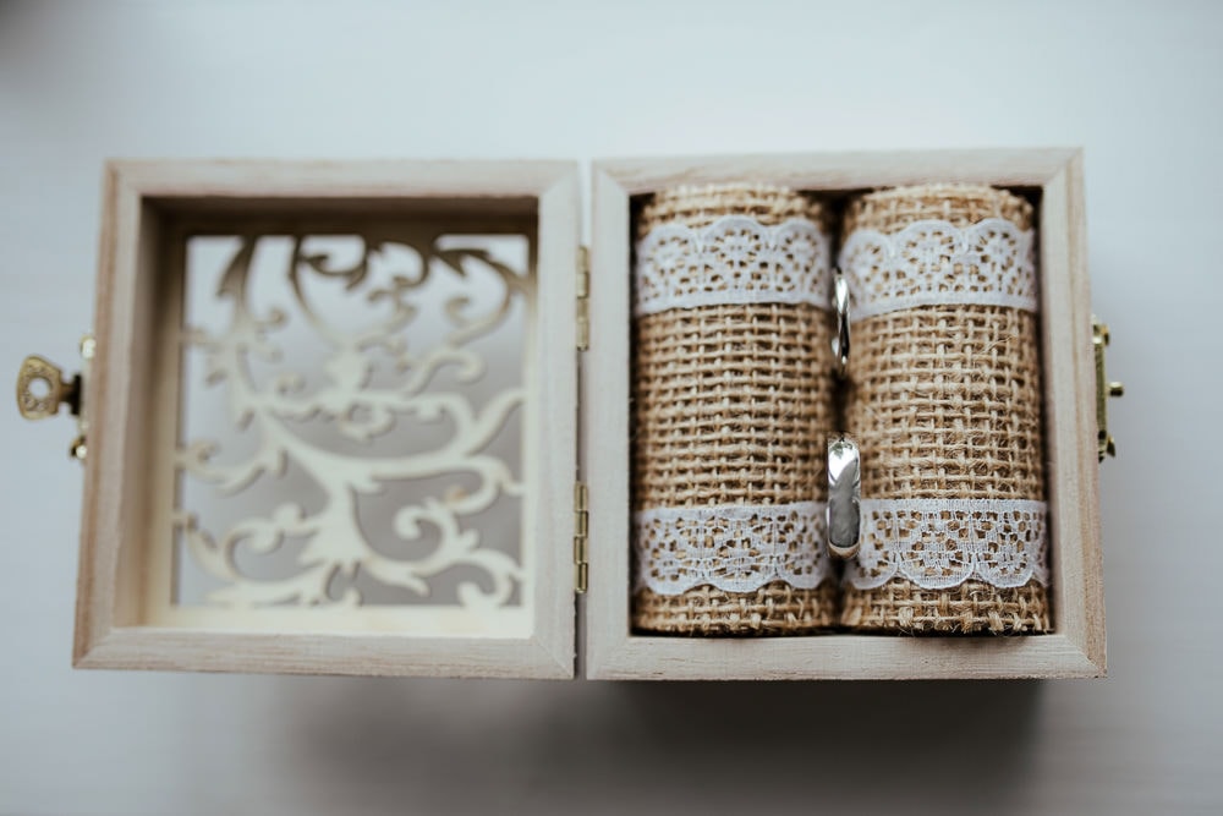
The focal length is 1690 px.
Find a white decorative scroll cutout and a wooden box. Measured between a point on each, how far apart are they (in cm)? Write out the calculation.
White decorative scroll cutout: at (360, 428), depth: about 33.7 cm
Wooden box: at (537, 399), depth: about 32.3 cm
Offset across the image: about 3.6 cm
Depth offset = 33.7 - 32.3 = 1.4 cm
Distance = sqrt(offset across the image^2 + depth offset^2) = sqrt(3.6^2 + 1.4^2) = 3.9 cm
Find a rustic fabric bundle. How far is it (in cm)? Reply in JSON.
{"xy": [731, 412], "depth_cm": 28.9}
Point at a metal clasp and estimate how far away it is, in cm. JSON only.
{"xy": [1103, 389], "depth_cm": 30.0}
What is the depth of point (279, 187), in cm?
30.8
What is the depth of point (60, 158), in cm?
35.9
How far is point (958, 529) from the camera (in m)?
0.283
